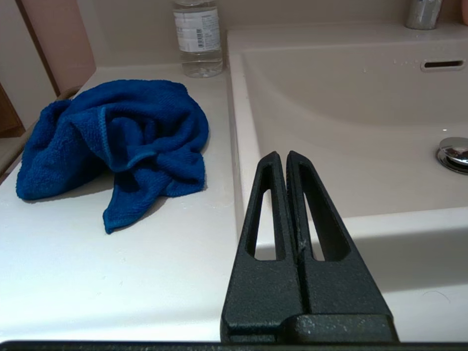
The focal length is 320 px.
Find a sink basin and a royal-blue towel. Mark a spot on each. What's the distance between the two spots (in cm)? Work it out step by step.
Sink basin: at (363, 109), depth ~ 47.3 cm
Royal-blue towel: at (114, 143), depth ~ 24.3 cm
Difference in the image plane ~ 27.7 cm
Depth difference = 47.3 - 24.3 = 23.0 cm
Distance = sqrt(difference in the image plane**2 + depth difference**2) = sqrt(27.7**2 + 23.0**2) = 36.0 cm
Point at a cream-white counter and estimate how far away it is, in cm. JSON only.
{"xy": [61, 271], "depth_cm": 21.1}
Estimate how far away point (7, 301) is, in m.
0.20
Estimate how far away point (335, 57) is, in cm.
44.3
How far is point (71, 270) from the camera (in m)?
0.21
